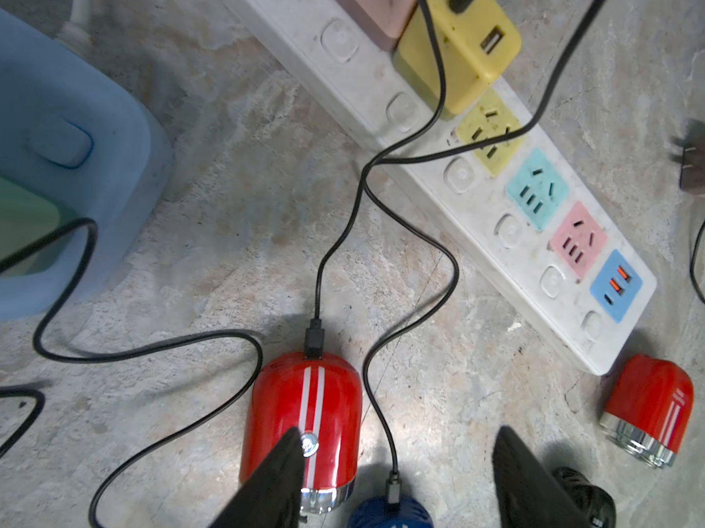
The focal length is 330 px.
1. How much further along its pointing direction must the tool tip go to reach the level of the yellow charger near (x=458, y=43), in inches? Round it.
3 inches from the fingertips.
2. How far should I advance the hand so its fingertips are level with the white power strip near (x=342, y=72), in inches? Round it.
4 inches or so.
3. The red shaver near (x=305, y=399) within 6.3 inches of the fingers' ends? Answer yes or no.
yes
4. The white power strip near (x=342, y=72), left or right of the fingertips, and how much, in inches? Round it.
Looks like 1 inch to the left.
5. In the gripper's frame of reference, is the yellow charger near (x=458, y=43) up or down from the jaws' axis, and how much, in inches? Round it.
Offset is 4 inches up.
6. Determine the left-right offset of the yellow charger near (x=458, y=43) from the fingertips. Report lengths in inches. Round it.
1 inch to the right.
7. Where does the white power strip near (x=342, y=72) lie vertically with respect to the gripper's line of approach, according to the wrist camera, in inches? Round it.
4 inches up.
